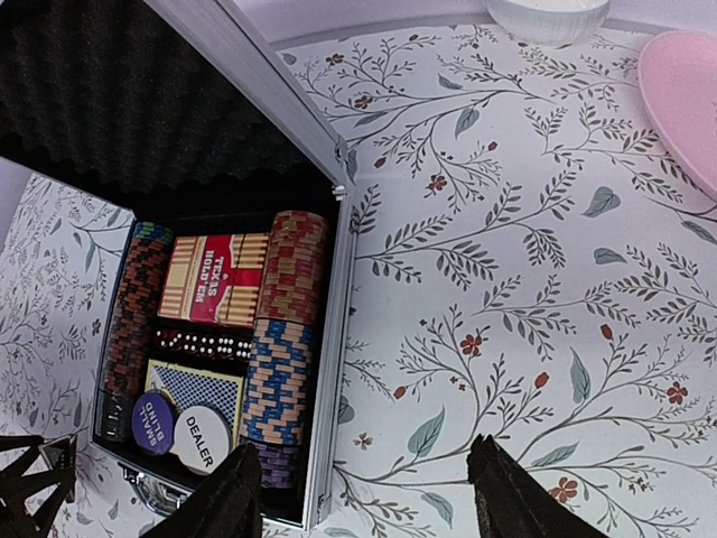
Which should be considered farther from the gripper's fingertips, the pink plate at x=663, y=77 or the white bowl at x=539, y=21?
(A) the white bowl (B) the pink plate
B
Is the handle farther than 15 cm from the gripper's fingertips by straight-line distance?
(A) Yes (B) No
A
